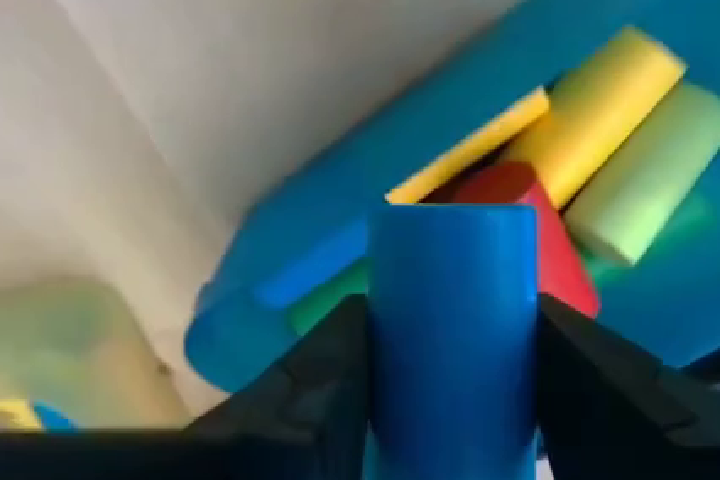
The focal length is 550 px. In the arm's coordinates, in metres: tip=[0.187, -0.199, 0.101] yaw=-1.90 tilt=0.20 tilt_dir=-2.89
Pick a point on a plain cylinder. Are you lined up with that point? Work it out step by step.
Plain cylinder: pixel (453, 256)
Going straight down, the gripper lands at: (442, 330)
Gap right in the image ≈ -0.003 m
Gap up in the image ≈ 0.027 m
Image right, in the arm's axes = (cos(yaw), sin(yaw)) = (cos(-1.90), sin(-1.90)) = (-0.323, -0.946)
Image up, in the arm's axes = (-sin(yaw), cos(yaw)) = (0.946, -0.323)
Move = gap right × image right + gap up × image up = -0.003 × (-0.323, -0.946) + 0.027 × (0.946, -0.323) = (0.027, -0.006) m
Target = tip + move = (0.187, -0.199) + (0.027, -0.006) = (0.214, -0.205) m
Distance to move = √(0.027² + (-0.006)²) = 0.028 m
Lined up (within 0.02 m)? 0.028 ≥ 0.02, so no
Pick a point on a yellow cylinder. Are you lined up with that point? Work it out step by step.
Yellow cylinder: pixel (619, 212)
Going straight down, the gripper lands at: (442, 330)
Gap right in the image ≈ 0.073 m
Gap up in the image ≈ -0.012 m (measured in the arm's xy plane; from this camera angle, the point appears above the landing spot)
Image right, in the arm's axes = (cos(yaw), sin(yaw)) = (cos(-1.90), sin(-1.90)) = (-0.323, -0.946)
Image up, in the arm's axes = (-sin(yaw), cos(yaw)) = (0.946, -0.323)
Move = gap right × image right + gap up × image up = 0.073 × (-0.323, -0.946) + (-0.012) × (0.946, -0.323) = (-0.035, -0.065) m
Target = tip + move = (0.187, -0.199) + (-0.035, -0.065) = (0.152, -0.264) m
Distance to move = √((-0.035)² + (-0.065)²) = 0.074 m
Lined up (within 0.02 m)? 0.074 ≥ 0.02, so no
